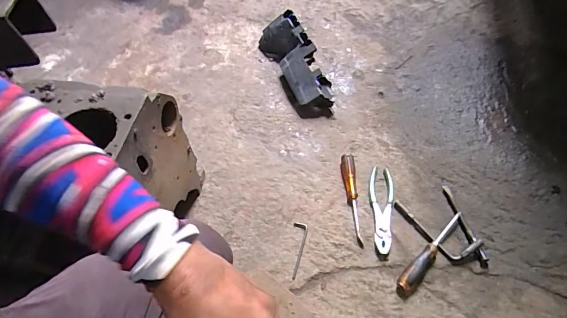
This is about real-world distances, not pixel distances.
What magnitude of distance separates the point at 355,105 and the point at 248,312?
2.461ft

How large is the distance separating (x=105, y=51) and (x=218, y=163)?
618 mm

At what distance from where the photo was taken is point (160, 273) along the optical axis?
25.9 centimetres

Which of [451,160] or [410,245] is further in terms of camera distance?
[451,160]

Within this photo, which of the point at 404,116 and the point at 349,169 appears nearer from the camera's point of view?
the point at 349,169

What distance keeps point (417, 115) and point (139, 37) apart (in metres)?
0.894

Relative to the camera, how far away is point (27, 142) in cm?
25.1

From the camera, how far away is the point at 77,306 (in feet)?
1.251

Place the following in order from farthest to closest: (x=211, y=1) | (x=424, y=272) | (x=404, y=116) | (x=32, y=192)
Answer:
1. (x=211, y=1)
2. (x=404, y=116)
3. (x=424, y=272)
4. (x=32, y=192)

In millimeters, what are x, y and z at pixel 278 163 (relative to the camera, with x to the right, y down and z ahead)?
(-12, 9, 827)

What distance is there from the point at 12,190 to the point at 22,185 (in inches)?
0.44

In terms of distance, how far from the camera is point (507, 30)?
108.7cm

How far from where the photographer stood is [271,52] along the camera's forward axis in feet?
3.454

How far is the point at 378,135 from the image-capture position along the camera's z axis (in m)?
0.879

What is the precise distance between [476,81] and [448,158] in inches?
10.87

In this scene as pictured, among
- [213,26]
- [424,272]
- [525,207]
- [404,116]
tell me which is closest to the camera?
[424,272]

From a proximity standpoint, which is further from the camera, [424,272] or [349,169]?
[349,169]

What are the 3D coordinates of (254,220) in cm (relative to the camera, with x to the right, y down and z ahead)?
(-6.1, 12.9, 75.5)

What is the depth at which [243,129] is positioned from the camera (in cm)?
89.2

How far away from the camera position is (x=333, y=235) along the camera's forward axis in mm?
737

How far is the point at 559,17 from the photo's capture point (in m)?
1.035

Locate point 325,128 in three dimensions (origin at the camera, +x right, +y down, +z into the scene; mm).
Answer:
(105, -75, 891)

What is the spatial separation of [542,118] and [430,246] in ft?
1.589
